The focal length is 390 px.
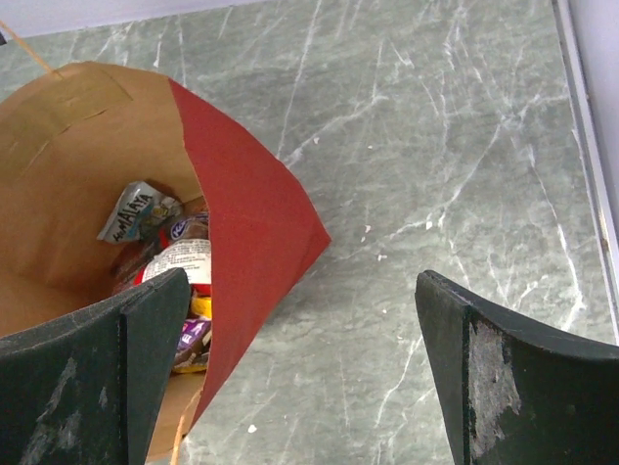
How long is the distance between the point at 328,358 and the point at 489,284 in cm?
21.7

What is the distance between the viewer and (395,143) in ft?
1.72

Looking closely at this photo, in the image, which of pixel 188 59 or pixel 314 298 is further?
pixel 188 59

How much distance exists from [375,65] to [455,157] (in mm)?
181

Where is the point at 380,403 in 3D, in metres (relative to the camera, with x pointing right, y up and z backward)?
(0.085, -0.203, -0.454)

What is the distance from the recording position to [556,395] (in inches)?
2.40

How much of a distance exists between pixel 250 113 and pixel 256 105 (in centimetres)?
1.5

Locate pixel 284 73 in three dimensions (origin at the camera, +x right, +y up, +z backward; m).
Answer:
(-0.038, 0.239, -0.577)

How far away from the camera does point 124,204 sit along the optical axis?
44.8 centimetres

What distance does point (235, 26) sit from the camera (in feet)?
2.01

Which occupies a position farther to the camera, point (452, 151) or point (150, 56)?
point (150, 56)

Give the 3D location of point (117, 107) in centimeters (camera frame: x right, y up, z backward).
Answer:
(-18.5, 12.1, -37.1)

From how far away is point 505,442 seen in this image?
0.262 feet

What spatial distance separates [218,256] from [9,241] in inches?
9.65

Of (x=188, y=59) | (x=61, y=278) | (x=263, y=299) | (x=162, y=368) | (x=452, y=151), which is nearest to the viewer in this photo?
(x=162, y=368)

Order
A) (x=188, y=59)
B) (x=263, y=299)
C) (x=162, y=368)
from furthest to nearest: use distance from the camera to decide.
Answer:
(x=188, y=59) → (x=263, y=299) → (x=162, y=368)

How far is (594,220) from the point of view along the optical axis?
1.509 ft

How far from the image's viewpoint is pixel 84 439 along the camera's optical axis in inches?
3.29

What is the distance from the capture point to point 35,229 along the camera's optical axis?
392mm

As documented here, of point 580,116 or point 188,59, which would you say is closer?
point 580,116

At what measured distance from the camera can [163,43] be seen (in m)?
0.63

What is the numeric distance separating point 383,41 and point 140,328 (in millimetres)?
570

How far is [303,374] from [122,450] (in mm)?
398
